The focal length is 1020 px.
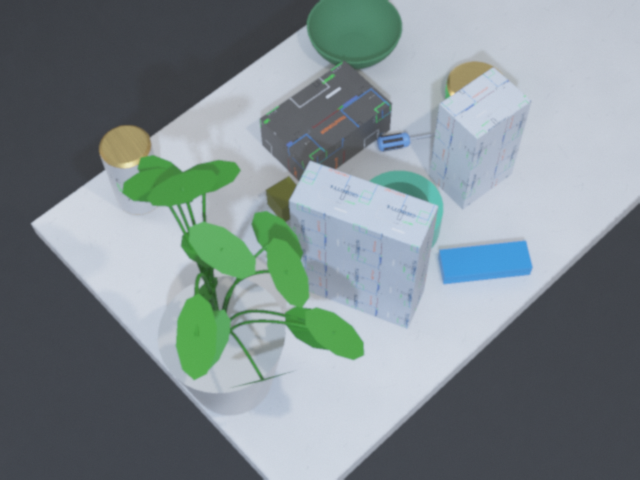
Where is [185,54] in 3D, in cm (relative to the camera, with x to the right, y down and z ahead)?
(-31.1, -42.9, 237.1)

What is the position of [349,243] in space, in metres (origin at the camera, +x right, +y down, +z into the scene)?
(0.034, 0.004, 1.174)

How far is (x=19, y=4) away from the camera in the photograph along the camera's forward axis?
2.45 meters

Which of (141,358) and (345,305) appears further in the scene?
(141,358)

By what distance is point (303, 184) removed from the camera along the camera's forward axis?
3.802 ft

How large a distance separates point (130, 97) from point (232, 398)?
130.2 cm

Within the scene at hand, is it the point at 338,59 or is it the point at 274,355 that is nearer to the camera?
the point at 274,355

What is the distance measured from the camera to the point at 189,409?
1.94m

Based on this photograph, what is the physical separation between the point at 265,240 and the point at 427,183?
34.6 centimetres

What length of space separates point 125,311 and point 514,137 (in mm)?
549

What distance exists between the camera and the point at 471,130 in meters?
1.25

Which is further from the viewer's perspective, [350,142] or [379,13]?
[379,13]

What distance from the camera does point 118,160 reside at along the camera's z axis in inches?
50.68

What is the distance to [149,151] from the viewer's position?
4.258 feet

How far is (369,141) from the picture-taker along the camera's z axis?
1433 millimetres

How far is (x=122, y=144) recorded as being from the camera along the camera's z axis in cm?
129.9

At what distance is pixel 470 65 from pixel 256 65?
1.028 feet
